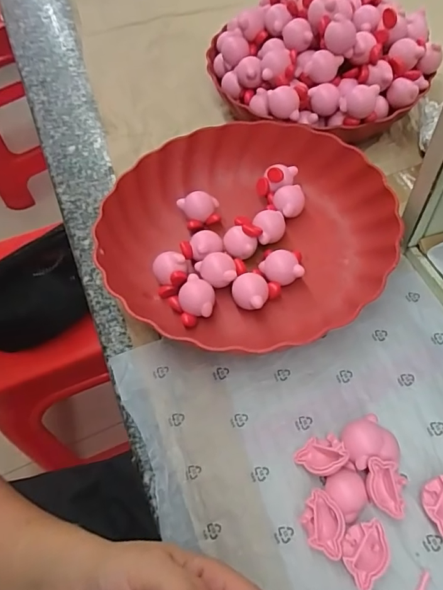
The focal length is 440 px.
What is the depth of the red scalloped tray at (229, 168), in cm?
38.8
